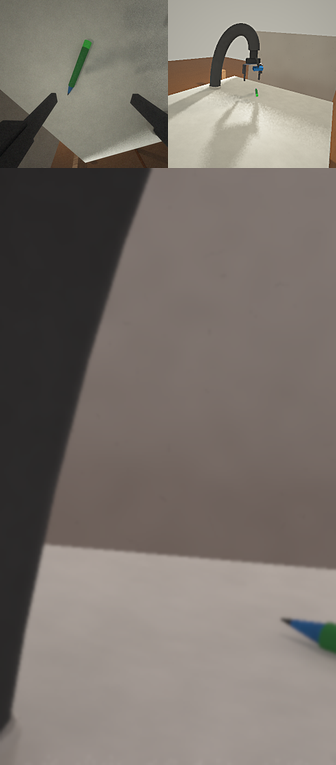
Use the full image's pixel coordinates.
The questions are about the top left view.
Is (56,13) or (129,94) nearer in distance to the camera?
(56,13)

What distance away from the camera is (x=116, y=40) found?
154 millimetres

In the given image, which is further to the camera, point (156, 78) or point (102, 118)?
point (102, 118)

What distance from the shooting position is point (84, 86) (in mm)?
193

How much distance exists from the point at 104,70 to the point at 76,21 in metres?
0.121

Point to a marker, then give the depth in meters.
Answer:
(79, 64), 0.158 meters

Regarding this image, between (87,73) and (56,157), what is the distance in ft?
7.487

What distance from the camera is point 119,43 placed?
15.5cm

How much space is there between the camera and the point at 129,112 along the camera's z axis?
0.707 ft

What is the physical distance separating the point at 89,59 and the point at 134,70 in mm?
115

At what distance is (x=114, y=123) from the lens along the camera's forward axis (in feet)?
0.767

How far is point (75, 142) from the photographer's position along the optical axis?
0.279 meters

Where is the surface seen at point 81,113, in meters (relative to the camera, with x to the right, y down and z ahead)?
(-0.010, 0.101, 0.227)

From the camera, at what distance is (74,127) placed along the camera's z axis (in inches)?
9.82

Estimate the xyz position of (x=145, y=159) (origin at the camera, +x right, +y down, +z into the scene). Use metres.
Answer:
(1.261, 1.566, 1.380)

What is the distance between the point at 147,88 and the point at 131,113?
91 millimetres

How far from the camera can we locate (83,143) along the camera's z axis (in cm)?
27.7

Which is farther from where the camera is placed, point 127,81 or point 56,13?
point 127,81
